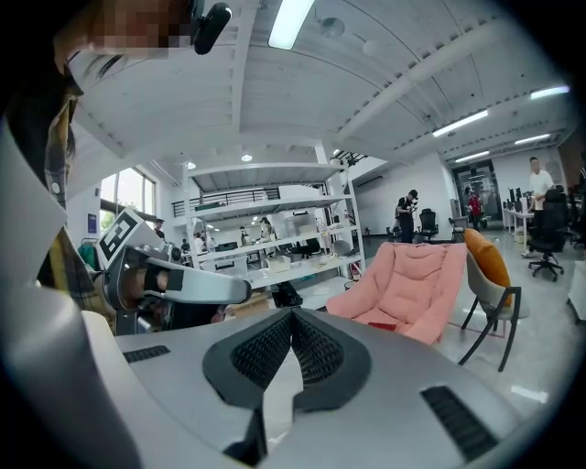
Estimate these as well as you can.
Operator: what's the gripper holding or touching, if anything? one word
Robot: nothing
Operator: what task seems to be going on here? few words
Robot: no clear task, gripper idle in a workspace
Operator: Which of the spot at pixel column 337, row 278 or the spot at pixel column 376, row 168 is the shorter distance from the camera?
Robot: the spot at pixel column 337, row 278
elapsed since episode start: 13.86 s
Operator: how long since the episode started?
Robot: 13.86 s
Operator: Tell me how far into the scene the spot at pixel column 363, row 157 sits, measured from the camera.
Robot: about 3.91 metres
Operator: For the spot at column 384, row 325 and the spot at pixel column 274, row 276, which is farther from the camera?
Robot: the spot at pixel column 274, row 276
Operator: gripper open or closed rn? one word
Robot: closed
